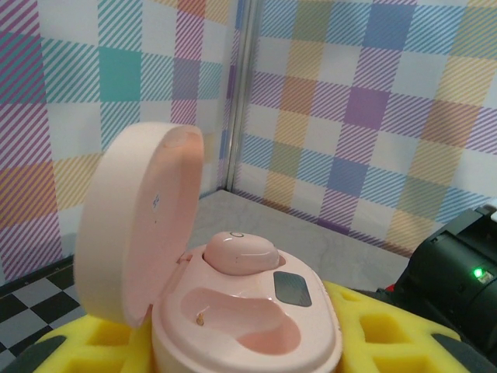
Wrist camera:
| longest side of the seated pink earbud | 2.1 cm. |
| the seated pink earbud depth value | 8.1 cm. |
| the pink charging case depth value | 6.4 cm. |
